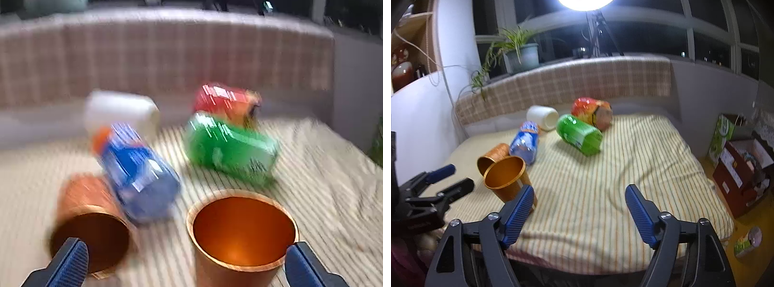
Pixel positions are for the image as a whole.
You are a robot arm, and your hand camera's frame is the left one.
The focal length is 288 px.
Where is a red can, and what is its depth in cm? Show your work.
Position in the image: (227, 101)
Endpoints: (196, 94), (255, 112)
Apparent size = sqrt((255 - 196)**2 + (112 - 94)**2) = 62 px
Actual size ~ 9.4 cm
Depth = focal length * actual size / apparent size = 288 * 9.4 / 62 = 43.7 cm
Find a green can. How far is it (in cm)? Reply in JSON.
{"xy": [229, 148], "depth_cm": 35.2}
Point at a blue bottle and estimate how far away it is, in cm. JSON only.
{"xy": [136, 176], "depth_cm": 26.8}
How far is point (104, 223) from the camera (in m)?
0.265
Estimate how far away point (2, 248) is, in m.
0.246
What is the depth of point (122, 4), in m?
1.039
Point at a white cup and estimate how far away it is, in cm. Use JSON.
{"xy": [120, 113], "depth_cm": 39.8}
